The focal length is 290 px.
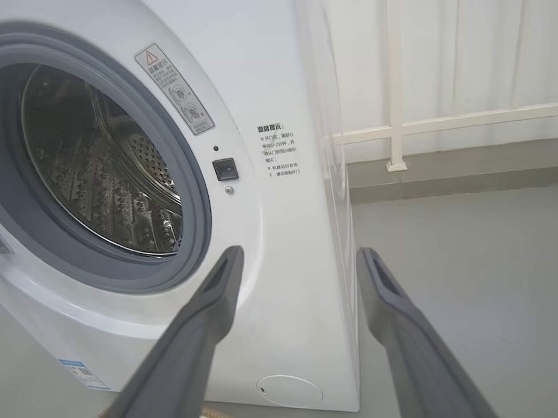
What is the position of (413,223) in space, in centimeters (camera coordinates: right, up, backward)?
(43.0, -4.9, -87.5)

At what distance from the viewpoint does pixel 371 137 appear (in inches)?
38.93

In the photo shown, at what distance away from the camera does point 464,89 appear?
87.7 cm

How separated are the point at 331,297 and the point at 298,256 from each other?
2.63 inches

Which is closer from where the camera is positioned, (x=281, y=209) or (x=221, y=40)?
(x=221, y=40)

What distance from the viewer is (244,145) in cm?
24.7

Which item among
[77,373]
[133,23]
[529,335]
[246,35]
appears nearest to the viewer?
[246,35]

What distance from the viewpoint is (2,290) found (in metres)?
0.463

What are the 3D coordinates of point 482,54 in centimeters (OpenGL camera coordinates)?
(62.7, 47.7, -81.5)

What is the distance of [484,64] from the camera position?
2.711 feet

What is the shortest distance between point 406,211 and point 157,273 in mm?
816

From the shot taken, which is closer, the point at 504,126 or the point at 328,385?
the point at 328,385

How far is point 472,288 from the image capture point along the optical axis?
62.2 cm

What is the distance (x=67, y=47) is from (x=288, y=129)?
21.2 centimetres

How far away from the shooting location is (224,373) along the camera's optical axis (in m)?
0.457

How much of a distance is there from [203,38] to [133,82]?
3.55 inches

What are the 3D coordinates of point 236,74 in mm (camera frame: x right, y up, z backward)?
(-32, 104, -219)

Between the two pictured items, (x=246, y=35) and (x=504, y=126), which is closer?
(x=246, y=35)

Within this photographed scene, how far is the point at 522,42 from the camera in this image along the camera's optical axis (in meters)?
0.767

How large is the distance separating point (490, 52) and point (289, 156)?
955 millimetres

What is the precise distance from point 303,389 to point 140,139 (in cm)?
61.2

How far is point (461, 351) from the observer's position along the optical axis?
50.6 cm

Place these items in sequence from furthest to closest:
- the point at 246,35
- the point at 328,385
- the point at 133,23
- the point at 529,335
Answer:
the point at 529,335 → the point at 328,385 → the point at 133,23 → the point at 246,35
